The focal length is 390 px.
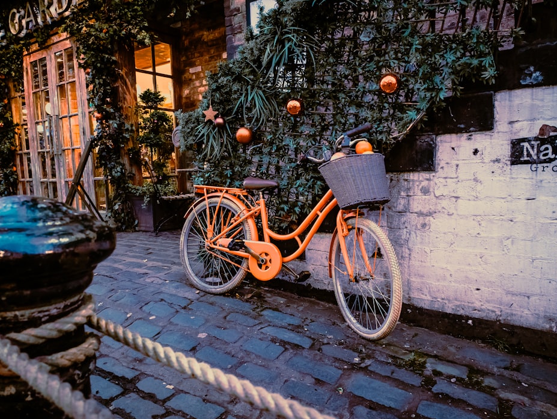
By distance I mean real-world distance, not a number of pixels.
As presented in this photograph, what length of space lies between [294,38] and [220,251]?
74.6 inches

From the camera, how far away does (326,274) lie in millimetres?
3204

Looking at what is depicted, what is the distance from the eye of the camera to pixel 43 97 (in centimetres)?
741

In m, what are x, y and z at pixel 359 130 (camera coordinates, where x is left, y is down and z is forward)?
(-0.52, -0.50, 2.46)

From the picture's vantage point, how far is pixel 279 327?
2.74 m

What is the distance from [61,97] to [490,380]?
25.4 ft

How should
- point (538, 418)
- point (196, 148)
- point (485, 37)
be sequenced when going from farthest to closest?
point (196, 148) > point (485, 37) > point (538, 418)

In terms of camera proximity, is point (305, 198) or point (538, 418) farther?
point (305, 198)

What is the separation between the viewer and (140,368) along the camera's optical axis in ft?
7.43

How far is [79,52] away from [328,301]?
5.74m

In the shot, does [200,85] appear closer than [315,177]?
No

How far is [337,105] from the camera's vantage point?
300 centimetres

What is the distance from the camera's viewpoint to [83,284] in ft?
3.07

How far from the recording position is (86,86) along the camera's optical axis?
6514mm

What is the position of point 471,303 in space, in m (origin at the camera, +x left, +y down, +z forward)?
(-1.31, 0.64, 2.57)

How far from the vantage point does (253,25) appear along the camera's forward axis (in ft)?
15.7

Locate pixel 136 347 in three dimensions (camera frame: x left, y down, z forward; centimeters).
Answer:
(35, 34, 94)

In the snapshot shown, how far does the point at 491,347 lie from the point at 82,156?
6033 mm

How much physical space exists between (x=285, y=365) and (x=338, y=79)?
209cm

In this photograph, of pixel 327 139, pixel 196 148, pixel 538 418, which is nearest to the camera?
pixel 538 418

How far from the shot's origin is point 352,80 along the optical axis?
9.68 feet

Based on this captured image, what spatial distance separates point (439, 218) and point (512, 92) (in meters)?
0.90
